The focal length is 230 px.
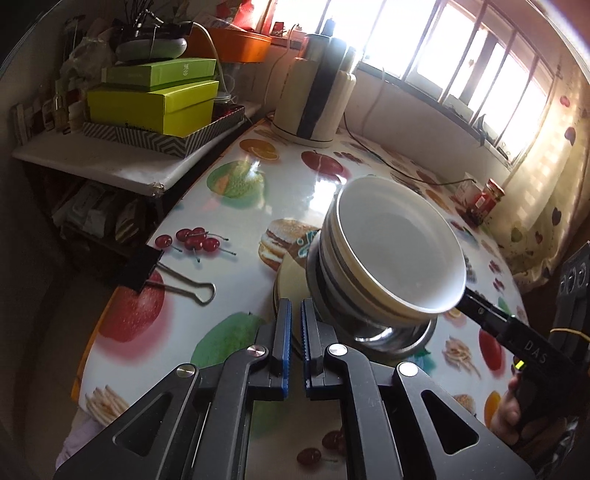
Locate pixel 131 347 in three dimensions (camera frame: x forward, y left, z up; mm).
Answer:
(136, 131, -80)

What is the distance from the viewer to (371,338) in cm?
13.9

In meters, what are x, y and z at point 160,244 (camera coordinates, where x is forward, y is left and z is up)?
(0.204, 0.135, 0.003)

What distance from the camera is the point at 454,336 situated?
0.226m

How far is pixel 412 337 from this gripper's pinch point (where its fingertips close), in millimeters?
92

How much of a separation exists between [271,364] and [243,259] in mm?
159

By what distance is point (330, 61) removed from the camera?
0.850 feet

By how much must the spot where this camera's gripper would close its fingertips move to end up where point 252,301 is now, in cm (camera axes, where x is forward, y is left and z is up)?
(6.6, 3.7, -1.3)

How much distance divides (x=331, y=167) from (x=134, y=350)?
40.2cm

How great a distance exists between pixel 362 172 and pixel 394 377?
429 millimetres

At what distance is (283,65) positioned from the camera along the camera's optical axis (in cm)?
47.9

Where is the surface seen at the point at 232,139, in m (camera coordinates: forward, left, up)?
(0.435, 0.130, 0.233)

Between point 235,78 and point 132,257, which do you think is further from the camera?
point 235,78

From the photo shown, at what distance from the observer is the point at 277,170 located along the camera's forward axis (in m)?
0.339

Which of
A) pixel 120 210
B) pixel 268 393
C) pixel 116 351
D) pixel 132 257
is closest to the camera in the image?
pixel 268 393

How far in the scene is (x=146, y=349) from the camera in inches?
5.49

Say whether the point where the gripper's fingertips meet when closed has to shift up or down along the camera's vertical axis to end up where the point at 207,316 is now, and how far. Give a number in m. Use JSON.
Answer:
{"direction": "down", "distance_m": 0.023}

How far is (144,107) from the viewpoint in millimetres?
249

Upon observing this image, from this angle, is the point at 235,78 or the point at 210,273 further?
the point at 235,78

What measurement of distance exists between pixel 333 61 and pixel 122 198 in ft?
1.980

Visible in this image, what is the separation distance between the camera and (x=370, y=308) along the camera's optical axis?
0.114m

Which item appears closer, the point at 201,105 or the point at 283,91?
the point at 201,105

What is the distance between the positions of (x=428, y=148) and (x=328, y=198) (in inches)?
20.87

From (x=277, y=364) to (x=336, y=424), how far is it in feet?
0.430

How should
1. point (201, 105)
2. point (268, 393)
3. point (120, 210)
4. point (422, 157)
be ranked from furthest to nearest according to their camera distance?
point (422, 157), point (120, 210), point (201, 105), point (268, 393)

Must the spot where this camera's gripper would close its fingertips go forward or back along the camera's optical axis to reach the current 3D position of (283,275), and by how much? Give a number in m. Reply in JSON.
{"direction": "forward", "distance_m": 0.051}

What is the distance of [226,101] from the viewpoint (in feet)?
1.286
